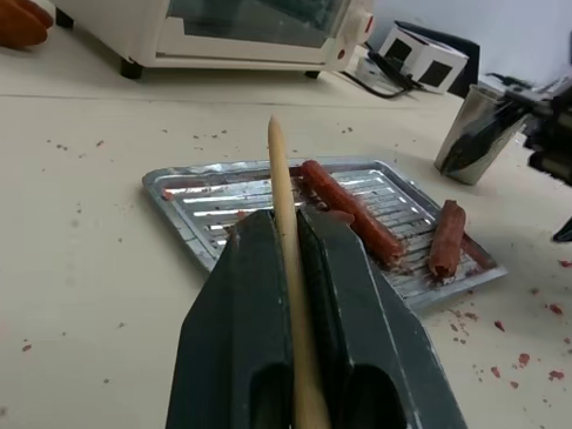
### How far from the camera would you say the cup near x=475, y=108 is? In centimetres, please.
around 44.8 centimetres

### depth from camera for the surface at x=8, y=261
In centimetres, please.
around 18.5 centimetres

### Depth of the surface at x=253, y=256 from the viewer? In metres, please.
around 0.074 metres

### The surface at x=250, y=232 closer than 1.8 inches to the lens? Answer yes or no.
no

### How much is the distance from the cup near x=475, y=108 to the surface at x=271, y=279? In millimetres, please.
around 432 millimetres

